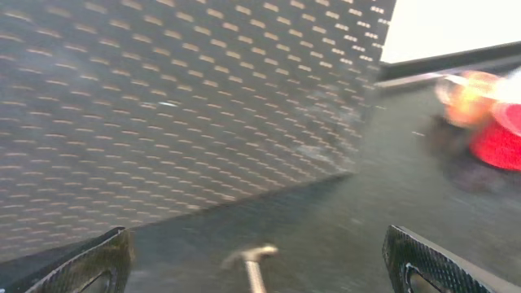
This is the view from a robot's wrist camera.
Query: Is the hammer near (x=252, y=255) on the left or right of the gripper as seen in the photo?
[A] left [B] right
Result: A
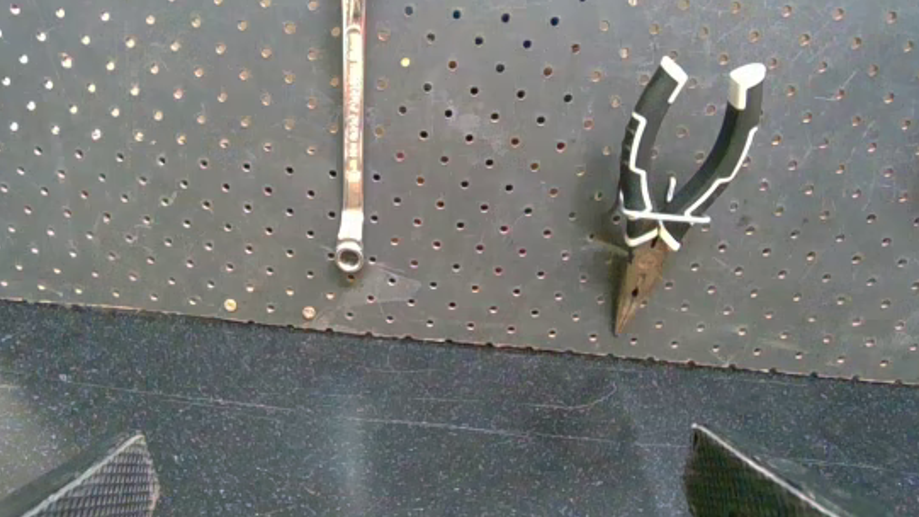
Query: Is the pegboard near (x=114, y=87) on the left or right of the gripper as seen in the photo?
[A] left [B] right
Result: A
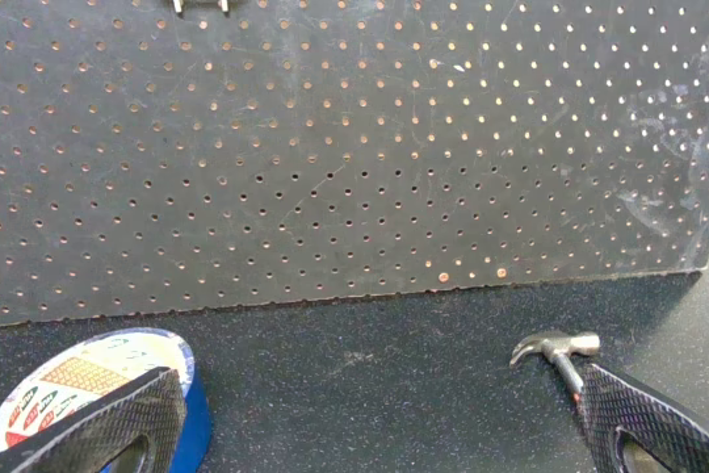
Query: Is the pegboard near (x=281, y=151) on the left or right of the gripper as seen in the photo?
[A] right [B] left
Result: B
